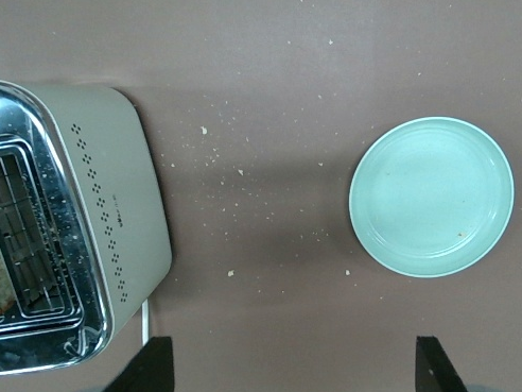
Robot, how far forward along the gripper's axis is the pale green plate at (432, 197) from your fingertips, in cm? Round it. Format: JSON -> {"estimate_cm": 35}
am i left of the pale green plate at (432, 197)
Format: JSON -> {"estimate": true}
